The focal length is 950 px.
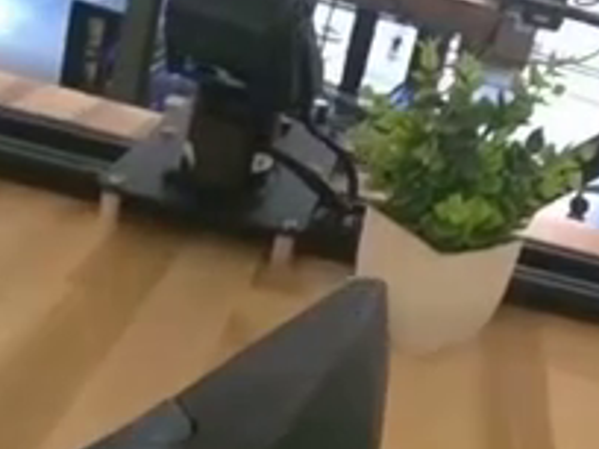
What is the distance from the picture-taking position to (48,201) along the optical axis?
0.627 m

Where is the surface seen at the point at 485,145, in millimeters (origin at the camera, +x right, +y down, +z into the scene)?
(96, -41, 483)

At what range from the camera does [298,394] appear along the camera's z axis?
0.077 metres

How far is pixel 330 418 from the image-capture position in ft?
0.273

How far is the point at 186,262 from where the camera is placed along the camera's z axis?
1.925 feet

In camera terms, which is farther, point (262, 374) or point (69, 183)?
point (69, 183)

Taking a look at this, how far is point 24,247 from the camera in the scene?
0.567 metres

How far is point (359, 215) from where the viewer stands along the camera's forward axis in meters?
0.624

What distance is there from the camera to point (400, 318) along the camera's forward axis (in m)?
0.532

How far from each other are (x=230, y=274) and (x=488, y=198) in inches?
6.87

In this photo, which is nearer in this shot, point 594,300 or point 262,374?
point 262,374

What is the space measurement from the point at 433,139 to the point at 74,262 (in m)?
0.211

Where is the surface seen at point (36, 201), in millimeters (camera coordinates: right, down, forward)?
(-154, -16, 625)

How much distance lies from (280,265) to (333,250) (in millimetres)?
39

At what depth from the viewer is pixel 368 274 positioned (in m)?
0.541

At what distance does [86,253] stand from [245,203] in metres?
0.098

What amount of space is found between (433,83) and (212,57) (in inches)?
5.93

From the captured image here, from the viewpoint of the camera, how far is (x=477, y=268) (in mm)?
510

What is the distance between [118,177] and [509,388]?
27.2 centimetres

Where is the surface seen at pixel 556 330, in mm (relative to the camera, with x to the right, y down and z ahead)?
(164, 68, 596)
